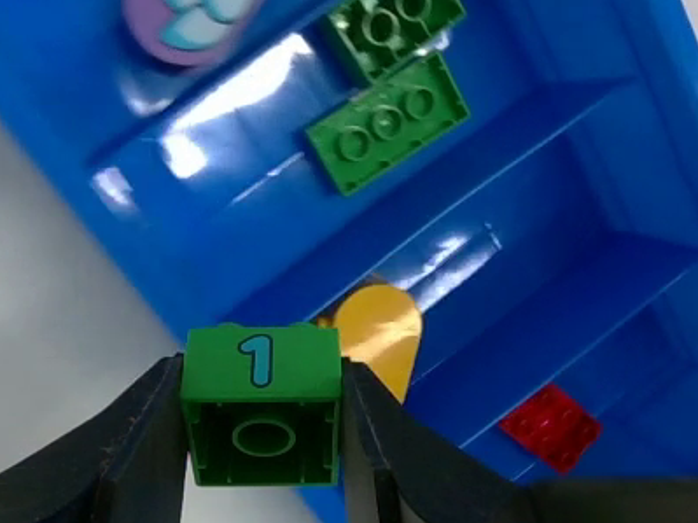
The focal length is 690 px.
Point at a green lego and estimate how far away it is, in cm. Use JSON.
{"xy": [259, 387], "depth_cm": 13.1}
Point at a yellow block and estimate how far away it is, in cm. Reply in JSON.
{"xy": [380, 322], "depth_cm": 27.6}
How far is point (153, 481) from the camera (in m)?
0.10
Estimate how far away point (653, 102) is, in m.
0.25
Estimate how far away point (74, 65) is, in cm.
25.6
